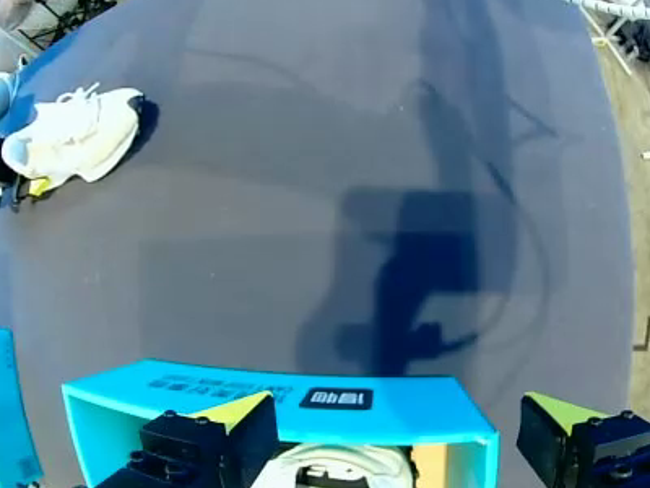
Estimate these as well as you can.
What's the z-distance of pixel (145, 480) from the camera, in m?
~0.055 meters

How far does the camera sit from pixel (379, 399), in m?
~0.254 meters

So how far away from us is pixel (389, 335) in this picture, in m?
~0.326 meters

Does the camera see pixel (238, 472) from a shorter distance than pixel (626, 236)? Answer yes or no.
yes

